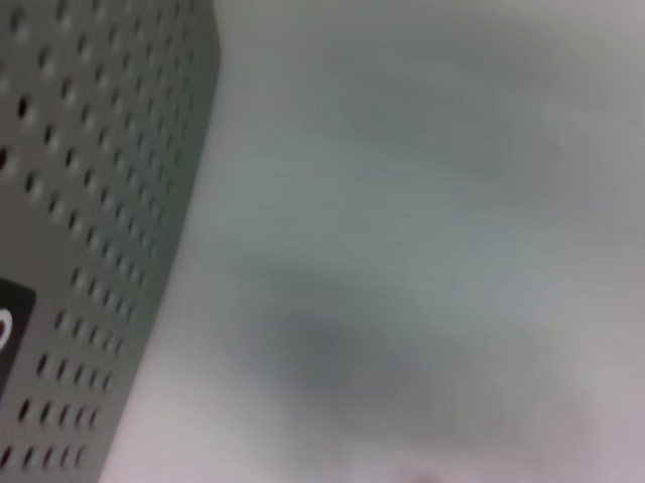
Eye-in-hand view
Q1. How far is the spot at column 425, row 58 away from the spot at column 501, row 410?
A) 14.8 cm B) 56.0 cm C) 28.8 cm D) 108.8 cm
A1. A

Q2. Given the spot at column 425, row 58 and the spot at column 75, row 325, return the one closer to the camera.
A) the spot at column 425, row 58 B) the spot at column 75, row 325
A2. B

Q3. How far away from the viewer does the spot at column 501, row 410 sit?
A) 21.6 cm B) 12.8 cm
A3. A

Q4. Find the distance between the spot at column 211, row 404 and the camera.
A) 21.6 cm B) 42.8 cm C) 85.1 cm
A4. A

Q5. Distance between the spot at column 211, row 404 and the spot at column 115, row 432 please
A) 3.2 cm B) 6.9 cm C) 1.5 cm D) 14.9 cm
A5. A

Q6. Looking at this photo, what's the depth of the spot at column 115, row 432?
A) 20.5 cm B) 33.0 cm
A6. A

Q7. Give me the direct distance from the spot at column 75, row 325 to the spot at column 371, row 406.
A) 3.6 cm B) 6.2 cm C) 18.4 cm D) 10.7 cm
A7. D

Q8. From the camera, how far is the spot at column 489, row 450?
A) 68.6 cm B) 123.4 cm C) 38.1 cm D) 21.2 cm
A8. D

